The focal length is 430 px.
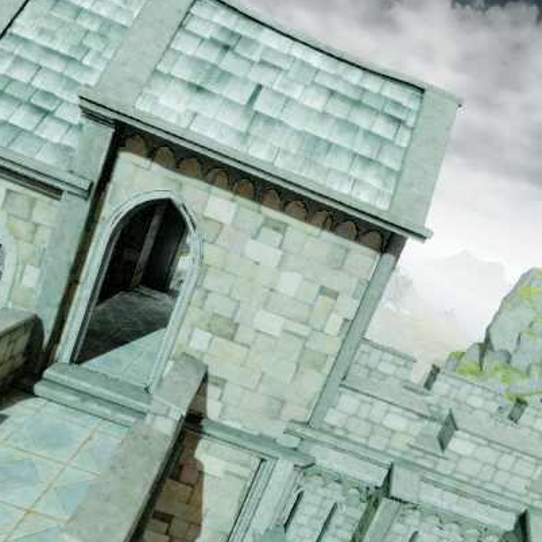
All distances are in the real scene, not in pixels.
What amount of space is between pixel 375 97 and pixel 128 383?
811cm

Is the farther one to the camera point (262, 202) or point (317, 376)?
point (317, 376)

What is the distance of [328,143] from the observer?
8.31 metres

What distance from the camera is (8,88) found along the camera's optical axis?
894 centimetres

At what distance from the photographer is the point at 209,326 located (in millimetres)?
9356

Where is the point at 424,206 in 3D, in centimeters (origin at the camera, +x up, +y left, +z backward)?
(125, -300, -815)

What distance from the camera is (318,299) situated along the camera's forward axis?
9.12m

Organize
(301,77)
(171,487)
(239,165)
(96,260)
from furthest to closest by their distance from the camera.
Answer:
(171,487), (96,260), (301,77), (239,165)

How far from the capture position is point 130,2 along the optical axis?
9.74m

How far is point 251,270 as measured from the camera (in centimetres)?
908

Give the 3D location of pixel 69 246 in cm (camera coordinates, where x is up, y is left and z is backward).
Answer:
(50, 390, -881)

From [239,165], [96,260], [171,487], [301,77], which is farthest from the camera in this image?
[171,487]

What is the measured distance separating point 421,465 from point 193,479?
5.24 m

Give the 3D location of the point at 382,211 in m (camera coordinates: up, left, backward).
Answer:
(1.14, -2.12, -7.95)

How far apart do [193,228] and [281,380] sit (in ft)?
12.4

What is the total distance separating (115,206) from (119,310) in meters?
5.32

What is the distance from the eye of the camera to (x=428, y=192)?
8.23m

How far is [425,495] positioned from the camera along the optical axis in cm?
988

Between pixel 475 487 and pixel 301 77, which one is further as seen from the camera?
pixel 475 487

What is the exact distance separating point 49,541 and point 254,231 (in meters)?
5.93

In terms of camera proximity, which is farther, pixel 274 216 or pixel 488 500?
pixel 488 500

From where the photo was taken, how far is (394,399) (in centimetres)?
951

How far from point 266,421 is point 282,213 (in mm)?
4637
